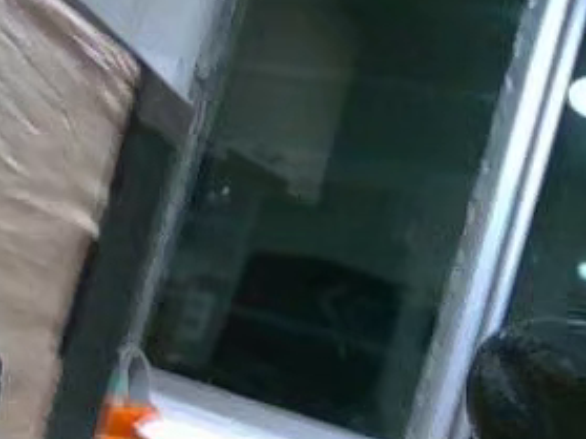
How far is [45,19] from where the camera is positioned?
1.277ft

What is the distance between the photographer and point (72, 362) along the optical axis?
462 mm

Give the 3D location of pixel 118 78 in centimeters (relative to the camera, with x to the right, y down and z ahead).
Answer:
(-9.4, -7.5, 45.5)

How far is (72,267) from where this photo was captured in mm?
443

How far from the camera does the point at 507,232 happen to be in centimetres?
129.8

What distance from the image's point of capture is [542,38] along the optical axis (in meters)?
1.349

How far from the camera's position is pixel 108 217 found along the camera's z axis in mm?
467

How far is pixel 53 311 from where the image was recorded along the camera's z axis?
0.434m

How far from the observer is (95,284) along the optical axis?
0.467m

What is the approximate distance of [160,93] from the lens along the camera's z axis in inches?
19.50
